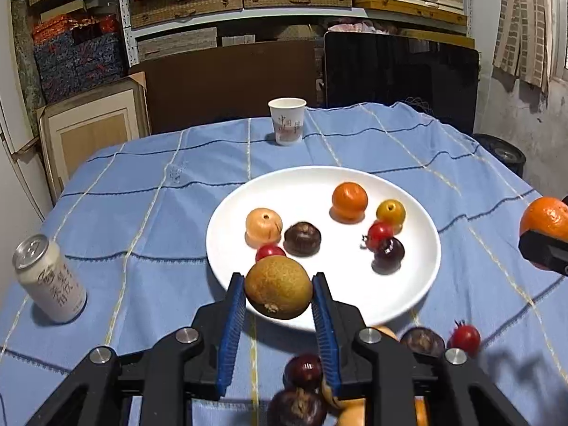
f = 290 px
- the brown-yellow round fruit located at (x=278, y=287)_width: 1 in
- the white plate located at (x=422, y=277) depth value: 10 in
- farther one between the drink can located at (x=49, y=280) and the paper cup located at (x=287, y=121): The paper cup
